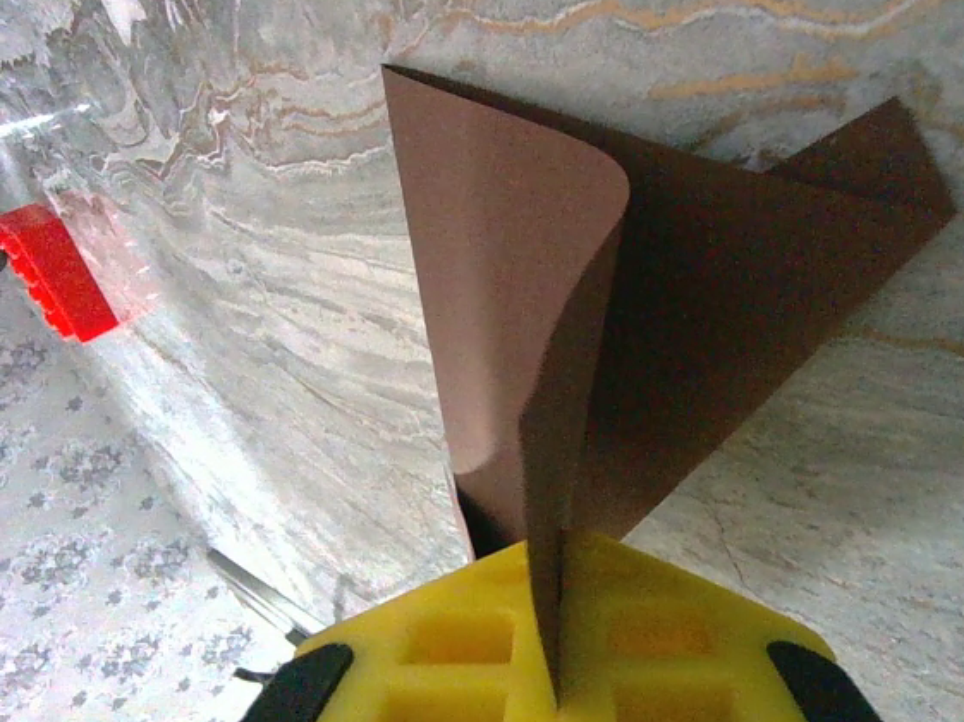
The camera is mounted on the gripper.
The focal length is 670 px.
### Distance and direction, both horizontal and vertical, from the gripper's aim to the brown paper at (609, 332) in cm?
right 0.7 / up 2.9

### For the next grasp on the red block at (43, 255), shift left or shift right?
left

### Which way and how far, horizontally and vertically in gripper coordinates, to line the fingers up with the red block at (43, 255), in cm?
left 23.9 / down 3.6

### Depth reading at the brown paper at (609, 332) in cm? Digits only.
9.5

